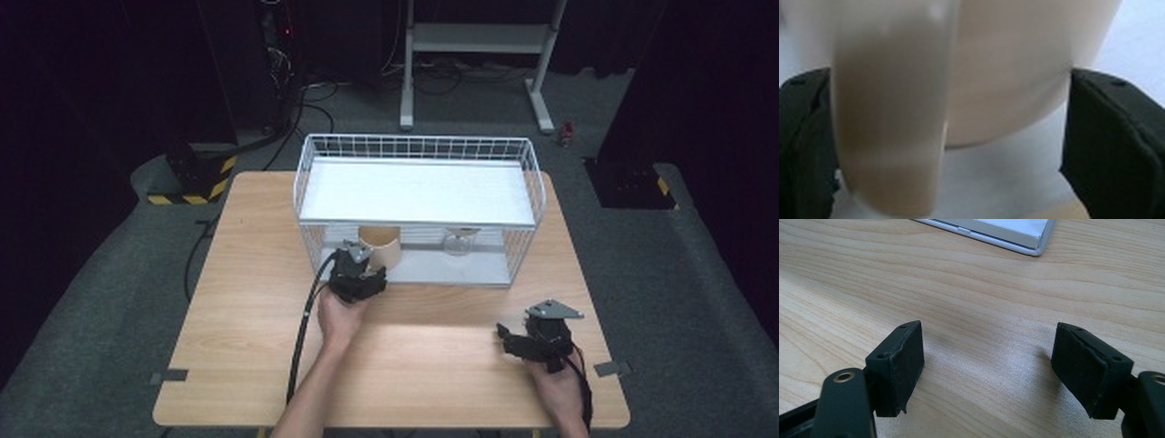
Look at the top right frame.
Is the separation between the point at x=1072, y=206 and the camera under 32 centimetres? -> Yes
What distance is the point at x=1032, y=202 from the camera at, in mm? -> 124 millimetres
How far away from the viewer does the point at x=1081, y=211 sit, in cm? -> 13.9 centimetres
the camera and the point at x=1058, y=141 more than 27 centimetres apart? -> No
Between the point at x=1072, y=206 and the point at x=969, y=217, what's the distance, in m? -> 0.034 metres
